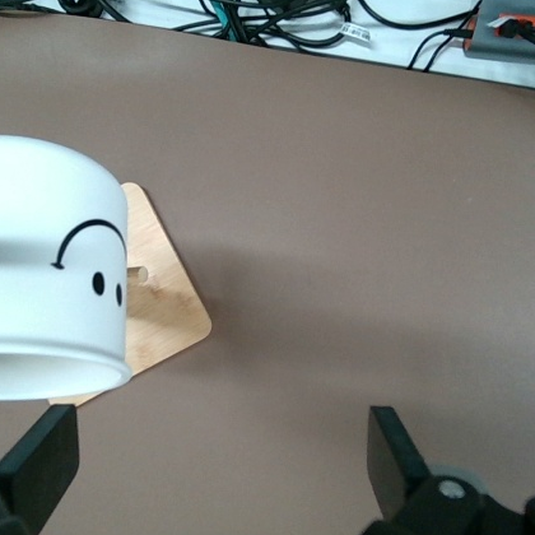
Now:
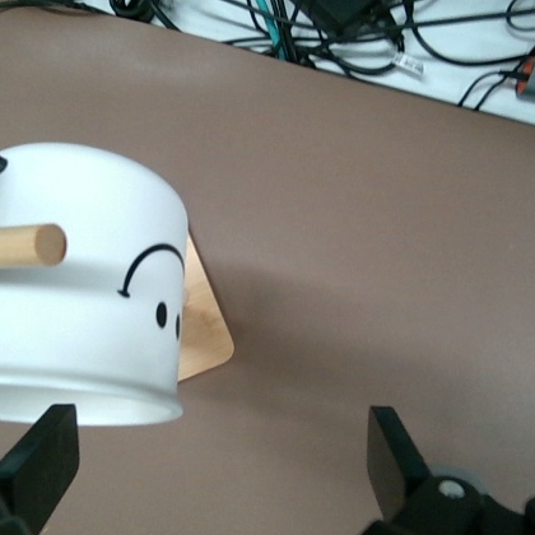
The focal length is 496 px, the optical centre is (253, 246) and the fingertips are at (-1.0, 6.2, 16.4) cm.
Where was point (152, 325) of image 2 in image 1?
[89, 293]
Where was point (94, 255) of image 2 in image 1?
[26, 233]
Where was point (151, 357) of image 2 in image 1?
[91, 321]
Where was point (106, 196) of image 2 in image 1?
[34, 180]
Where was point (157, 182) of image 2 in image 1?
[88, 164]
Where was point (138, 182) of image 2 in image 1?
[66, 165]
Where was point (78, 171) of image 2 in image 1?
[6, 159]
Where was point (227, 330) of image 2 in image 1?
[203, 308]
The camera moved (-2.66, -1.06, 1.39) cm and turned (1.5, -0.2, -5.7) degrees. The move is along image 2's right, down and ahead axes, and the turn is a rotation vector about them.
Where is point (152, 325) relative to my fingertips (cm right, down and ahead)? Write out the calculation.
In image 1: (89, 293)
Lens distortion: small
Corrected for the turn = (89, 293) rotated by (-1.5, 0.2, 5.7) degrees = (86, 290)
Shift in x = 86 − 152 = -66 px
Pixels from centre = 86 − 253 = -167 px
Depth = (focal length × move right − pixels from centre × move ahead) ÷ shift = (496 × (-2.66) − (-167) × 1.39) ÷ (-66) = (-1319.36 − (-232.13)) ÷ (-66) = -1087.23 ÷ (-66) = 16.5 cm
Right of the camera = (x − centre x) × depth ÷ focal length = (152 − 253) × 16.5 ÷ 496 = -3.4 cm
Down from the camera = (y − centre y) × depth ÷ focal length = (325 − 246) × 16.5 ÷ 496 = 2.6 cm
Offset = (right, down, depth) − fingertips = (-3.4, 2.6, 16.5) − (-1.0, 6.2, 16.4) = (-2.4, -3.6, 0.1) cm
Between the fingers? no
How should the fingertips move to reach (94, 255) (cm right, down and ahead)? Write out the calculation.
In image 1: (26, 233)
Lens distortion: small
Corrected for the turn = (26, 233) rotated by (-1.5, 0.2, 5.7) degrees = (30, 224)
Shift in x = 30 − 94 = -64 px
Pixels from centre = 30 − 253 = -223 px
Depth = (focal length × move right − pixels from centre × move ahead) ÷ shift = (496 × (-2.66) − (-223) × 1.39) ÷ (-64) = (-1319.36 − (-309.97)) ÷ (-64) = -1009.39 ÷ (-64) = 15.8 cm
Right of the camera = (x − centre x) × depth ÷ focal length = (94 − 253) × 15.8 ÷ 496 = -5.1 cm
Down from the camera = (y − centre y) × depth ÷ focal length = (255 − 246) × 15.8 ÷ 496 = 0.3 cm
Offset = (right, down, depth) − fingertips = (-5.1, 0.3, 15.8) − (-1.0, 6.2, 16.4) = (-4.1, -5.9, -0.6) cm
Between the fingers? no
